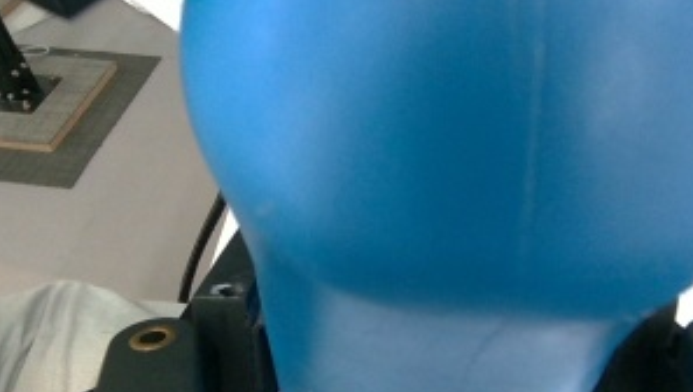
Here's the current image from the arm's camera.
The bottle located at (x=477, y=115) vs pixel (x=38, y=248): is the first one farther from the camera?
A. Yes
B. No
=> B.
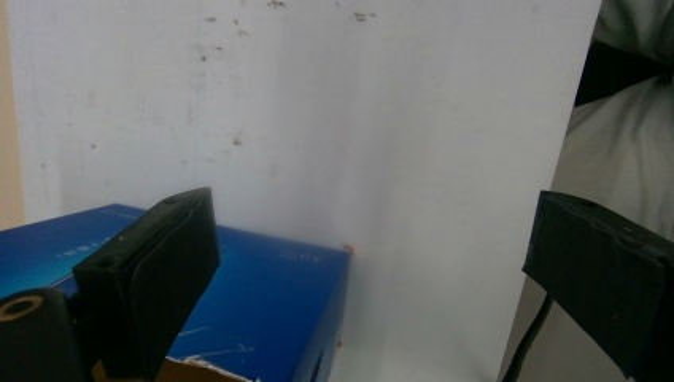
Pixel (x=480, y=144) vs the blue box located at (x=263, y=306): is the first one farther from the camera?
A. No
B. Yes
=> B.
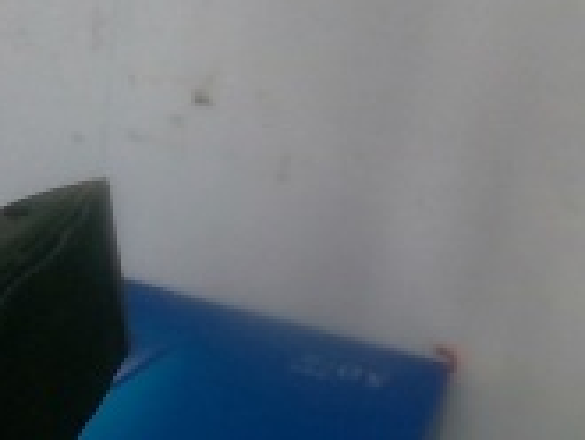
Pixel (x=363, y=420) vs pixel (x=246, y=40): is the first one farther from the camera?
A. No
B. Yes
=> A.
